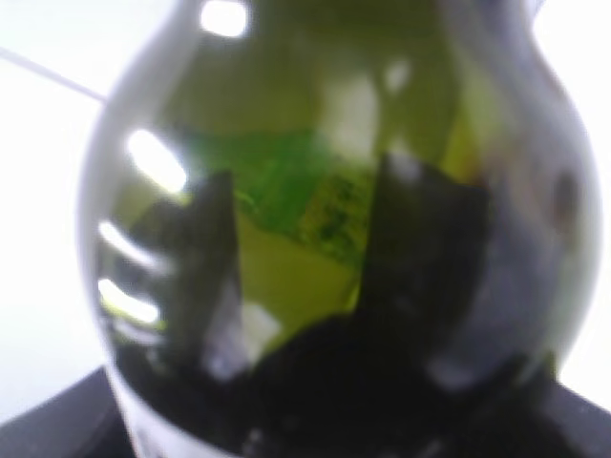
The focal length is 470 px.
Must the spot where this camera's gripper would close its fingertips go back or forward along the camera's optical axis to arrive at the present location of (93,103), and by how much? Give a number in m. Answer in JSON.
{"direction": "forward", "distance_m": 0.226}

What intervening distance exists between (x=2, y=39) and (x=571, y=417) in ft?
1.309

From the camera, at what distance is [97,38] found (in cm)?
34.1

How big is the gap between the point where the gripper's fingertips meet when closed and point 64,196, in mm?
308

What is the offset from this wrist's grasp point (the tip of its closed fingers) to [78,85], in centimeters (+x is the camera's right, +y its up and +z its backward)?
(-17.0, 12.7, -22.4)

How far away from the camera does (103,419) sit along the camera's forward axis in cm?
7.1

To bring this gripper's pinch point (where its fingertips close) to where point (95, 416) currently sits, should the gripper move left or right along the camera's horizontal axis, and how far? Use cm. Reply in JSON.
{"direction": "left", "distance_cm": 3.4}

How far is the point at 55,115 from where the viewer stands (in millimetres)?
348

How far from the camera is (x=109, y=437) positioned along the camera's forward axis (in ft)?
0.224

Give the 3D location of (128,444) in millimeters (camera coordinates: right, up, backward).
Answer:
(-29, -36, -75)

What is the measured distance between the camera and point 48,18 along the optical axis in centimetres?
33.7

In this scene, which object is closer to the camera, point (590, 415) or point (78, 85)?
point (590, 415)

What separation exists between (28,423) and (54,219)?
1.085ft

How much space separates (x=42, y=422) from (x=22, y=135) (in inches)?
13.34

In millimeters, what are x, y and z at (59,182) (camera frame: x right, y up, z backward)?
(-188, 24, -358)

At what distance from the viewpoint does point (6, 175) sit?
0.353m

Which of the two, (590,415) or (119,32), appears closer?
(590,415)

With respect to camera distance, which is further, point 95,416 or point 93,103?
point 93,103

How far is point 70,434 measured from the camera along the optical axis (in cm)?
6.6

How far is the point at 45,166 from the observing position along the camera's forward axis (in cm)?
35.5

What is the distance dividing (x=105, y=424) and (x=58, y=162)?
33.4 centimetres

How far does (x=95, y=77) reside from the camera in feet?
1.131

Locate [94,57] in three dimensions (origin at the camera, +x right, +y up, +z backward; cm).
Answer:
(-15.5, 11.4, -34.2)

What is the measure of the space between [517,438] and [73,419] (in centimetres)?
6.6

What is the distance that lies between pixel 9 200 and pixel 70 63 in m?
0.114
